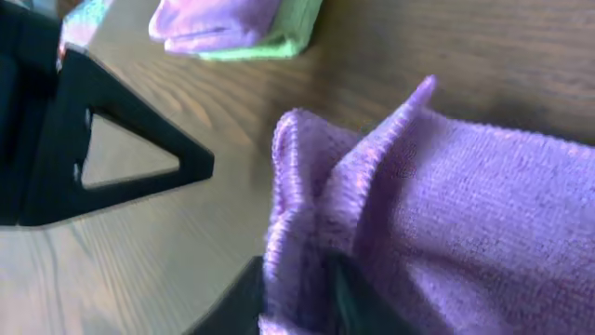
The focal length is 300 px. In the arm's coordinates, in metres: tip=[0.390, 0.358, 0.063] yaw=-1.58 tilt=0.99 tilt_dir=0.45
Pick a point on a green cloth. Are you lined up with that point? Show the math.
Green cloth: pixel (280, 38)
Spot straight below the gripper: (374, 285)
Offset right in the image: about -0.048 m
Offset up in the image: about 0.175 m
Image right, in the arm's axes = (cos(yaw), sin(yaw)) = (cos(-1.58), sin(-1.58)) = (-0.009, -1.000)
Image up, in the arm's axes = (-sin(yaw), cos(yaw)) = (1.000, -0.009)
Move = offset right * image right + offset up * image up = -0.048 * (-0.009, -1.000) + 0.175 * (1.000, -0.009) = (0.175, 0.046) m
Target = tip + move = (0.390, 0.358) + (0.175, 0.046) = (0.565, 0.404) m
Distance to move = sqrt(0.175^2 + 0.046^2) = 0.181 m
Lined up (within 0.02 m)? 0.181 >= 0.02, so no
